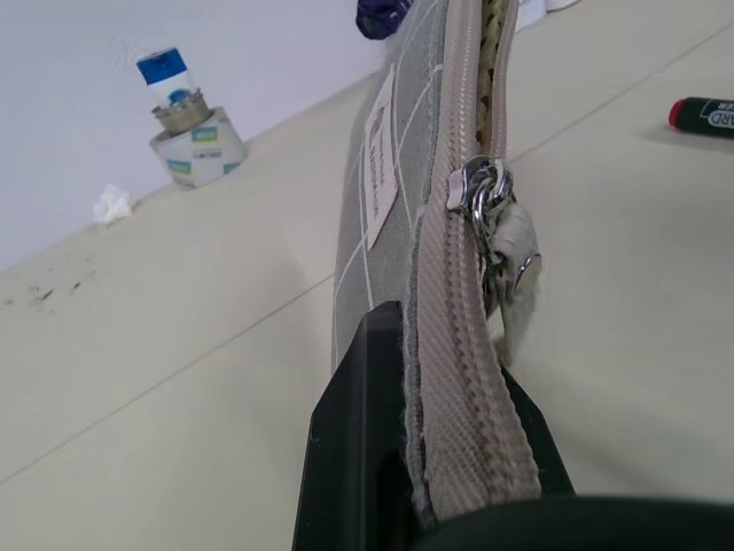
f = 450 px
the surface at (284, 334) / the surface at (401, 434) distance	0.200 m.
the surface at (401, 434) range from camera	0.060 m.
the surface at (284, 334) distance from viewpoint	0.254 m.
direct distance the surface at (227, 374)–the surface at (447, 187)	0.202 m.
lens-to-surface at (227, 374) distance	0.247 m.
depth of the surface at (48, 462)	0.239 m.
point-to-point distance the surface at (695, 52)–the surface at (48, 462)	0.519 m.
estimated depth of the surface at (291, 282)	0.290 m.
